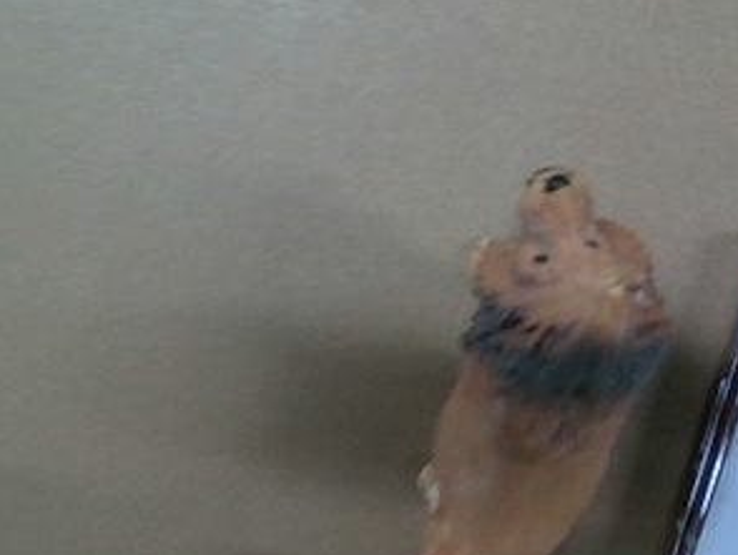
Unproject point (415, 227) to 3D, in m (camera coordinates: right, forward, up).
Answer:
(0.011, 0.216, 0.011)

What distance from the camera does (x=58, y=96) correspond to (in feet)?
0.713

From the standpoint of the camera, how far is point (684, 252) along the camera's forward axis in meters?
0.211

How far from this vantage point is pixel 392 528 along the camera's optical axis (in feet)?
0.736

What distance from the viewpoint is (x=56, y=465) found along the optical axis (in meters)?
0.227

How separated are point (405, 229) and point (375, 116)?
0.025 metres

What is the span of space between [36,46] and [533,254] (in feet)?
0.417

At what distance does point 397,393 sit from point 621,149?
0.074m

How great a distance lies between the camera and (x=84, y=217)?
22.0cm

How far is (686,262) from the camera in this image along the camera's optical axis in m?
0.212

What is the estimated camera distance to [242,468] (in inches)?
8.84

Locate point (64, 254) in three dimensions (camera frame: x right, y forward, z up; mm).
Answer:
(-66, 221, 5)

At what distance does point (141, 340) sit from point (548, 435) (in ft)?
0.338

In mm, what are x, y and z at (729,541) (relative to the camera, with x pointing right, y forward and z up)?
(77, 200, -57)

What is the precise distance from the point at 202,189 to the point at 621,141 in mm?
92

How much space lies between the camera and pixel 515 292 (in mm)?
147

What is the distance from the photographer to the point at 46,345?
22.4 centimetres

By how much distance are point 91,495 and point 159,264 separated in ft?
0.180
